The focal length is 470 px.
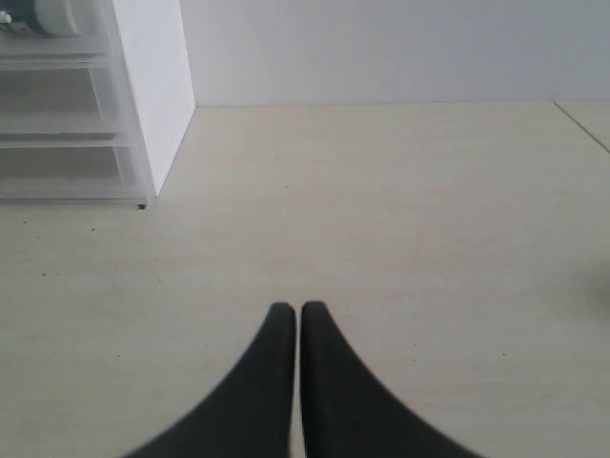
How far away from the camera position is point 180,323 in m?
0.349

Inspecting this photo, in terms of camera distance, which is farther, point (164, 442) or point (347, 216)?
point (347, 216)

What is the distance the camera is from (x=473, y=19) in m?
0.602

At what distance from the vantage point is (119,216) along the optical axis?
1.516 feet

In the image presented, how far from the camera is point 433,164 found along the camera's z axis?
1.768 feet

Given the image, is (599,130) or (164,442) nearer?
(164,442)

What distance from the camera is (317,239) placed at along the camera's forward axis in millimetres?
429

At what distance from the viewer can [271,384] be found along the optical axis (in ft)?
0.259

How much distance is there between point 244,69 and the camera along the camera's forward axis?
63.8 centimetres

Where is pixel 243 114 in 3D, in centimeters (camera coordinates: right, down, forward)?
(-8.5, -13.4, 66.2)

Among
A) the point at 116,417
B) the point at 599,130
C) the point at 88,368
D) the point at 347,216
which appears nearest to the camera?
the point at 116,417

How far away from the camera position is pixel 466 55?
629 mm

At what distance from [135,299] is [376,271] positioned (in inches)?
7.68

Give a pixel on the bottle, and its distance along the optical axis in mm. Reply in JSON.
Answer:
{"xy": [44, 14], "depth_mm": 374}

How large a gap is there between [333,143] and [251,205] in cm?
16.1

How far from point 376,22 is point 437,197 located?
26.1 centimetres

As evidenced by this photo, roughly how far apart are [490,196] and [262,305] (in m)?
0.269

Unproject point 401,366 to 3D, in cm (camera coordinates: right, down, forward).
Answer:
(6.6, 10.6, 31.6)
